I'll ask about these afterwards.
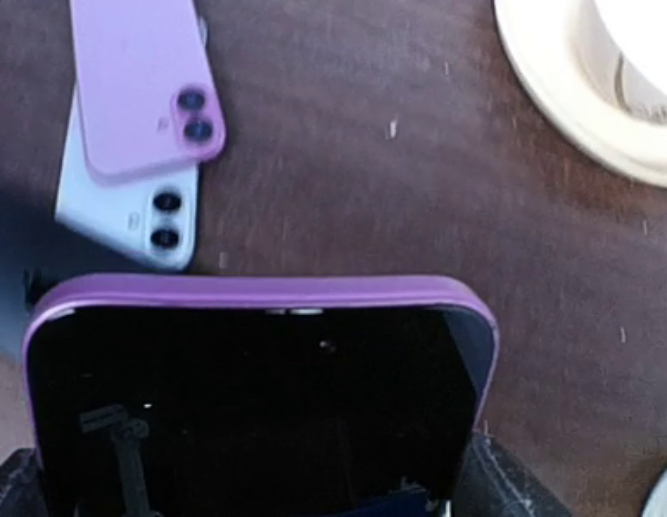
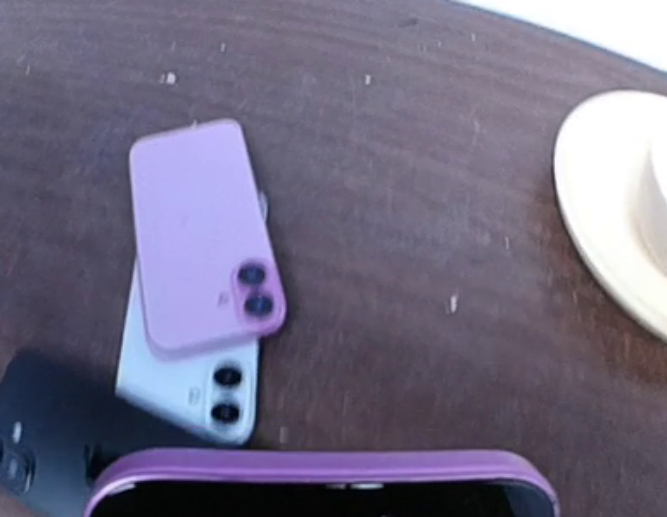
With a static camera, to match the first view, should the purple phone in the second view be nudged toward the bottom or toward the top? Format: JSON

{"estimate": "toward the top"}

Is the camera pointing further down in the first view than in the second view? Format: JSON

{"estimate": "yes"}

